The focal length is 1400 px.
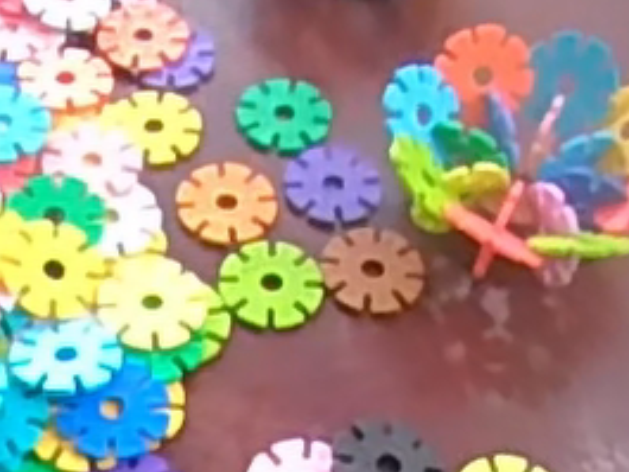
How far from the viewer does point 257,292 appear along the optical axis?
0.43m

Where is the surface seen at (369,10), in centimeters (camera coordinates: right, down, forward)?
(2.0, -8.3, 52.0)

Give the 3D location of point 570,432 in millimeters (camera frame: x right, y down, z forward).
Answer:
(74, 57, 412)

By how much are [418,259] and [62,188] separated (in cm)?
11.4

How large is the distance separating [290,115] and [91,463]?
14.9 cm

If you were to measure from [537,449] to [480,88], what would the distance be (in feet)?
0.39

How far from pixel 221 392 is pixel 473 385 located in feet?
0.25

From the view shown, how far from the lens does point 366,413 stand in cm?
40.3

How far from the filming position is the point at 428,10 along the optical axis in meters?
0.52

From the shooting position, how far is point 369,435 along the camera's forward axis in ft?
1.31

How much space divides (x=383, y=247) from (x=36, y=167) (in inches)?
4.42

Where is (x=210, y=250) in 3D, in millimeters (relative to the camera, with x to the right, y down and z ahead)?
(-33, 4, 436)

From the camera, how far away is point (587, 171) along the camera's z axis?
1.437 ft

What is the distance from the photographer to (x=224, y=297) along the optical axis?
1.392 feet

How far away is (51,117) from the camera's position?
45.2 cm

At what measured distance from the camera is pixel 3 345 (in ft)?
1.30

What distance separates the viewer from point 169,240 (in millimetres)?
435
